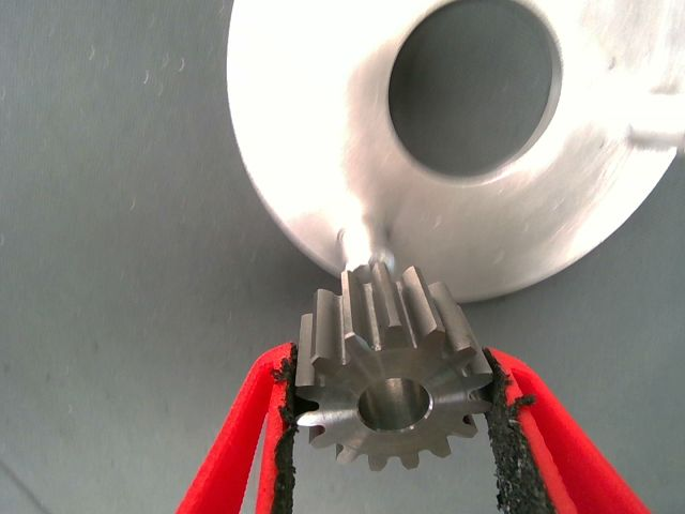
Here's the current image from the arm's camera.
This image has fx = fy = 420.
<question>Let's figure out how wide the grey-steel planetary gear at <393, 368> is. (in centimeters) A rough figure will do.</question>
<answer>4</answer>
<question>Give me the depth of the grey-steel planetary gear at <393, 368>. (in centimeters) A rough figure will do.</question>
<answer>8</answer>
